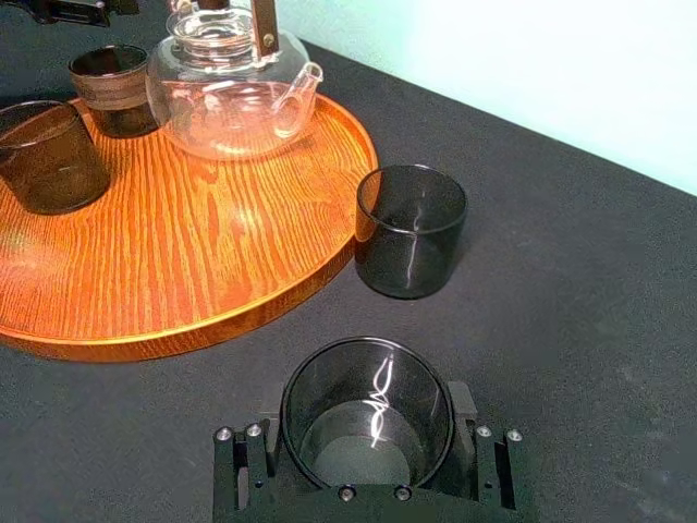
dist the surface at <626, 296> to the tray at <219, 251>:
270 mm
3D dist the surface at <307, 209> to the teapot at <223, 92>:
109 mm
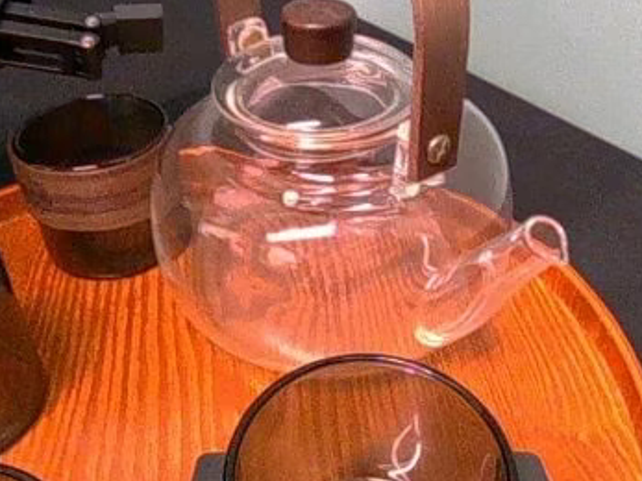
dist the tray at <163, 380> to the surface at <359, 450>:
109 mm
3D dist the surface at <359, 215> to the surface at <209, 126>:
73 mm
